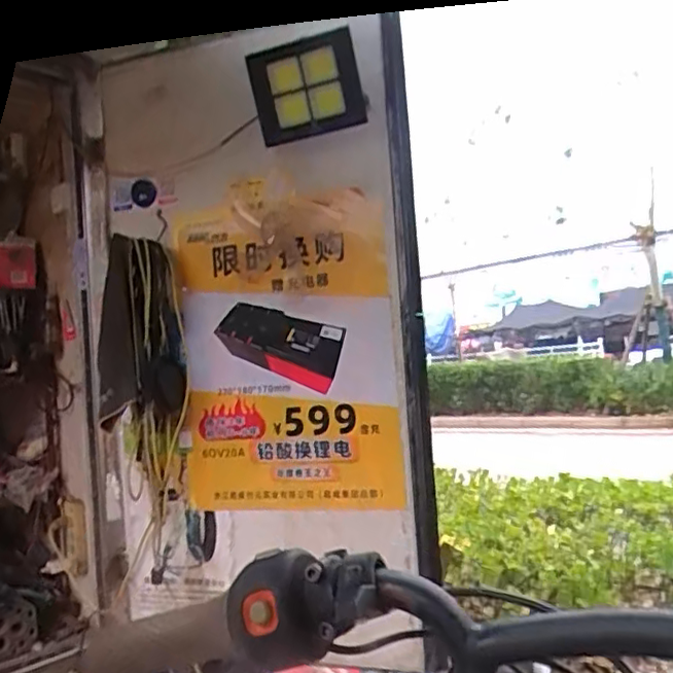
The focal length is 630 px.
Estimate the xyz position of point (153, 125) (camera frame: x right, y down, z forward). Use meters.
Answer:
(-0.483, -0.559, 1.678)

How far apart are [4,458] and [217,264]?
1.005m

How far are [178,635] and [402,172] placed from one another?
1361 mm

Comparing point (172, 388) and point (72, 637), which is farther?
point (72, 637)

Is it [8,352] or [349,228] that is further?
[8,352]

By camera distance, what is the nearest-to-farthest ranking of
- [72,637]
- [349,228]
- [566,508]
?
1. [349,228]
2. [72,637]
3. [566,508]

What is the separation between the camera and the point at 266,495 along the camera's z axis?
1.663 meters

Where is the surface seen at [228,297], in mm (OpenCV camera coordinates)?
(-287, -103, 1693)

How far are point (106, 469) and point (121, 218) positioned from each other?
2.510ft

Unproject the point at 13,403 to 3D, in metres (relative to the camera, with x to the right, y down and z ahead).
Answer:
(-1.041, 0.217, 2.046)

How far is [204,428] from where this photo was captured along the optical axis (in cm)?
171.4

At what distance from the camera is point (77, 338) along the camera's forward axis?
197.1 cm

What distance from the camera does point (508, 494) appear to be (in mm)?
2691

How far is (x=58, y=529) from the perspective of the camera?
199.7cm

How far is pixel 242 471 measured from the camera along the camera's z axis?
5.546 ft

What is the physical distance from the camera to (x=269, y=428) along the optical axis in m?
1.665

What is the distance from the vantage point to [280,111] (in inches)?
61.33

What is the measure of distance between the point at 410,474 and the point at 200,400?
0.591 meters

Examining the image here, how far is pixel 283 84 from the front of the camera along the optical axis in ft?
4.964

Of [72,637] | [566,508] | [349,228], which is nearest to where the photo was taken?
[349,228]

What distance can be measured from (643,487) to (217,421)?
183.0cm

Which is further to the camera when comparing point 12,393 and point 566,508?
point 566,508

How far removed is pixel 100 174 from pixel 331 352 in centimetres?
85.6
